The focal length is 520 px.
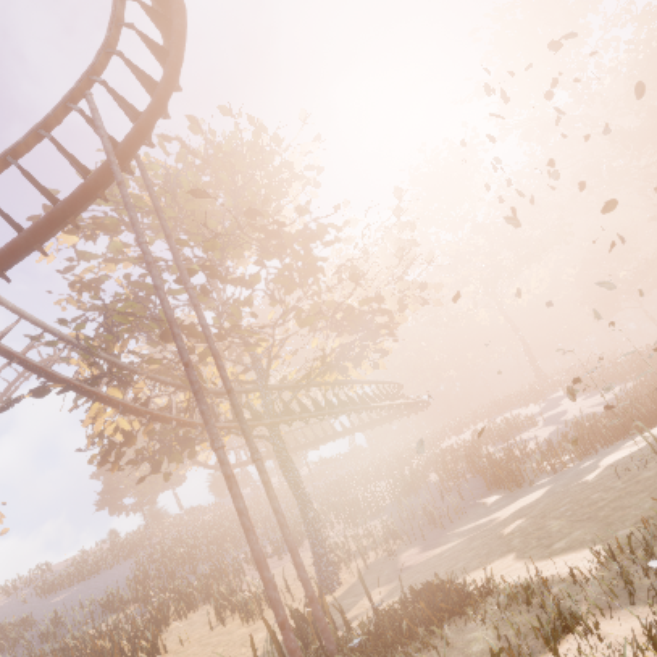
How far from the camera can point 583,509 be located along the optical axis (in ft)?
35.9

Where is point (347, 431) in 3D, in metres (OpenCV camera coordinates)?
(1.64, 7.76, 40.23)

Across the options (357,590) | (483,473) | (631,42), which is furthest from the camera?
(631,42)

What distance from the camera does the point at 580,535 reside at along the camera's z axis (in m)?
9.32

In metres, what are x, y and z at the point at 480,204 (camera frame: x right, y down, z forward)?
(16.19, -13.29, 52.86)

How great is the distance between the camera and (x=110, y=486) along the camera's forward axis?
186 ft

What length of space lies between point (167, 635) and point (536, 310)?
63.6 m

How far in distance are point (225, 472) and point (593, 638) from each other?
512 cm

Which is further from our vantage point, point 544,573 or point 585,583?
point 544,573

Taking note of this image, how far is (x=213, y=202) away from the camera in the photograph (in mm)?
22293

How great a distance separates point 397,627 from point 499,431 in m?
26.3

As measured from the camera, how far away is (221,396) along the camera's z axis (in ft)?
69.2

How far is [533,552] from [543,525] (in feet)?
6.83

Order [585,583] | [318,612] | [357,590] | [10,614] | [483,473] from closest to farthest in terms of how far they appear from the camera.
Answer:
[585,583]
[318,612]
[357,590]
[483,473]
[10,614]

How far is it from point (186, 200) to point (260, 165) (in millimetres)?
4277

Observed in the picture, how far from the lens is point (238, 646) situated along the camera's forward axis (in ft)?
59.1

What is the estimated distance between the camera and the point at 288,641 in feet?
23.4

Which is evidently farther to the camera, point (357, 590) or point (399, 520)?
point (399, 520)

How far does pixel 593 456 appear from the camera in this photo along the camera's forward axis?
19954 mm

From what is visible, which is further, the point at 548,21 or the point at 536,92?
the point at 536,92

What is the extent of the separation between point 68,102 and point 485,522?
1718 cm

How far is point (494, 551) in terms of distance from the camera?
12.0m

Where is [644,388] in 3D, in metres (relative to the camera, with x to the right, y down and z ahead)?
(17.67, 3.26, 27.79)
